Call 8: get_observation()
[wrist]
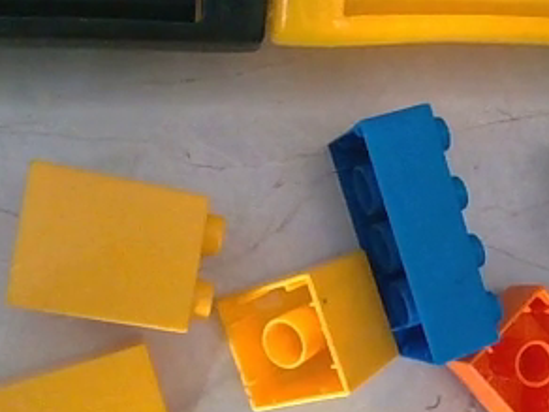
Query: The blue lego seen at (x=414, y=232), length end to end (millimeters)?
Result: 64
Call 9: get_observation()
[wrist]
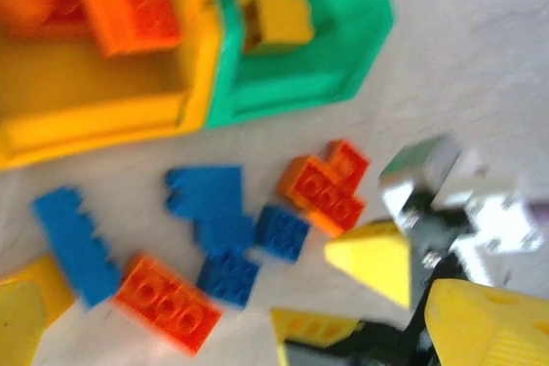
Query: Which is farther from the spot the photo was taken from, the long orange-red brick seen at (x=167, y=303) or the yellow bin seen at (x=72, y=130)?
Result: long orange-red brick
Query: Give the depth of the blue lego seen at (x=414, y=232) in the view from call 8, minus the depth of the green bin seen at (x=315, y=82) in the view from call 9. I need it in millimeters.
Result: -69
